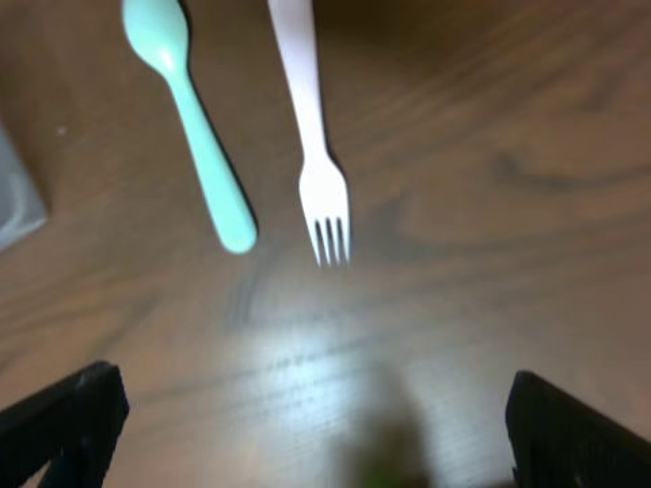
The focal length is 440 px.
Q: Can you tell how far the point at (273, 41) is from the camera in millimeters?
A: 231 mm
Q: depth from camera for the point at (419, 313)
I need it in millimeters.
A: 253 mm
Q: Tell me how far it is between the point at (232, 296) and the point at (384, 205). I need it in millimeters.
A: 103 mm
Q: How far is the point at (339, 285) from where the picture was taken in millimeters?
A: 253 mm
